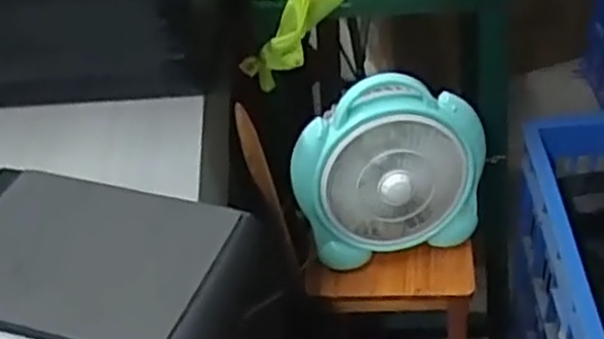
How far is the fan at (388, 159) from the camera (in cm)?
93.8
